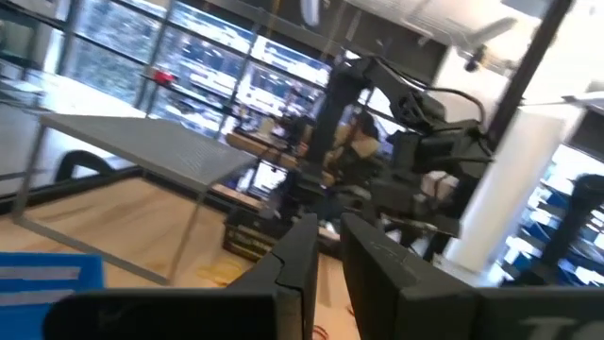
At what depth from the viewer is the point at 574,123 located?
361.3 centimetres

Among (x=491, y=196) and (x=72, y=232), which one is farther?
(x=491, y=196)

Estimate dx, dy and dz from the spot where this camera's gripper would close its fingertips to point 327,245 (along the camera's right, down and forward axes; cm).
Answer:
(4.6, 15.6, 63.3)

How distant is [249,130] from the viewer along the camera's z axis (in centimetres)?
220.2

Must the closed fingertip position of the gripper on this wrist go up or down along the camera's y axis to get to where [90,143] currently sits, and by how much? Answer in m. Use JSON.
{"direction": "up", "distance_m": 0.057}

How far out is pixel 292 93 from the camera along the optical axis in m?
4.135

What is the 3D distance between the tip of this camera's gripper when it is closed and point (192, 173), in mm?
338

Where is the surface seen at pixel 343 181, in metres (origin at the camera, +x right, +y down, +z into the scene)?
(0.269, 0.062, 2.110)

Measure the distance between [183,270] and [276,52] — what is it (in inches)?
157.08

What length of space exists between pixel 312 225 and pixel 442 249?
2.361 ft

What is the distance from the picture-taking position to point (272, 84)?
4115 millimetres

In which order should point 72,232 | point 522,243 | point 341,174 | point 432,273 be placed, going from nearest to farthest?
1. point 432,273
2. point 72,232
3. point 341,174
4. point 522,243

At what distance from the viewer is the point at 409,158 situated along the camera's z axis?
44.4 cm

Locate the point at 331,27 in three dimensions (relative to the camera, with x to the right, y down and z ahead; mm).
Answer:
(362, -1893, 3976)

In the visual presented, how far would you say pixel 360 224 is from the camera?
94 mm

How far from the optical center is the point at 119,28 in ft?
13.091

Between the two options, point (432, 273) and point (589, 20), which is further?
point (589, 20)

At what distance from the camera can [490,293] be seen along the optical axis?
1.40 inches

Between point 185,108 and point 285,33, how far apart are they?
1.681 metres

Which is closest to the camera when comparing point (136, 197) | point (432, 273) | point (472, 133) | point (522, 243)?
point (432, 273)

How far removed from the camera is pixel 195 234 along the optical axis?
57.5cm

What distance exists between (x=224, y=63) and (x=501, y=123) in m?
3.960

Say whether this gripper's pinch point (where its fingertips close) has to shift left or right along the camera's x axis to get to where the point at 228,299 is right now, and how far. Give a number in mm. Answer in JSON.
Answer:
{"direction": "left", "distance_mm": 19}

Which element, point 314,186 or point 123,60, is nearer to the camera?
point 314,186

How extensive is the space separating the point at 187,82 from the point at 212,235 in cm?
400.9

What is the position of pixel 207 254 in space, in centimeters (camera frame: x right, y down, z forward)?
(-16.7, 14.1, 52.6)

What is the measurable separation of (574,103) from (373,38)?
239.5 cm
